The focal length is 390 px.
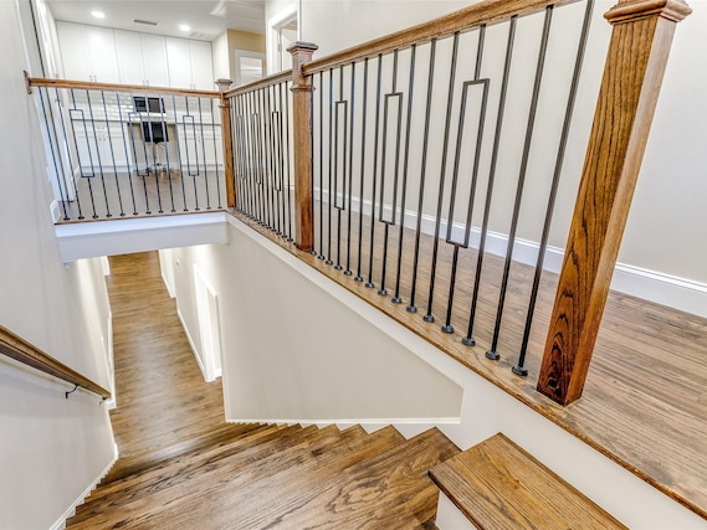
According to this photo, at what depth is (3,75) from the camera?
6.52 ft

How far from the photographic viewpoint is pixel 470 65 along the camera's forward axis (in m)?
2.28

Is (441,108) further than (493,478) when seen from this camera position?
Yes

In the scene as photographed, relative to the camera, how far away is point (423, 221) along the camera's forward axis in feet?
8.86

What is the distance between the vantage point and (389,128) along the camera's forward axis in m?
2.90

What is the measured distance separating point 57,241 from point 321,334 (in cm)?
217

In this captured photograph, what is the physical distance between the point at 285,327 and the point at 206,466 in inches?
39.0

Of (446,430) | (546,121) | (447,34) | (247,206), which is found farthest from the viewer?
(247,206)

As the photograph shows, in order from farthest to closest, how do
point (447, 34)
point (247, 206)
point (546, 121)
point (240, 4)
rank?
point (240, 4)
point (247, 206)
point (546, 121)
point (447, 34)

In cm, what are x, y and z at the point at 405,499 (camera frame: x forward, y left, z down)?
(116, -15, 70)

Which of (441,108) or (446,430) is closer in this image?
(446,430)

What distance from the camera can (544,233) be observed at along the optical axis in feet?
3.28

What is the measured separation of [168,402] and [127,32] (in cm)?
597

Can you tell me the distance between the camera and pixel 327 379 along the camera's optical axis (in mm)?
2210

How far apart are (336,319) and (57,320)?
174 cm

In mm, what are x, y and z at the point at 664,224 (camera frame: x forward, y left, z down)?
(1668, -1287, -170)

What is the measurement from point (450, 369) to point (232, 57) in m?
6.50

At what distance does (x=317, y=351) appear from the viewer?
89.1 inches

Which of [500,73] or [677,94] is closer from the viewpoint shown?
[677,94]

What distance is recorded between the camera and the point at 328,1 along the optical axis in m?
3.28

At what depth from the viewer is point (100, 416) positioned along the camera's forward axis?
120 inches

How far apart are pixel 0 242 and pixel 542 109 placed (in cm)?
256

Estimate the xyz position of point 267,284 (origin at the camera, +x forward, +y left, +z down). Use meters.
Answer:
(2.83, 0.64, 0.15)
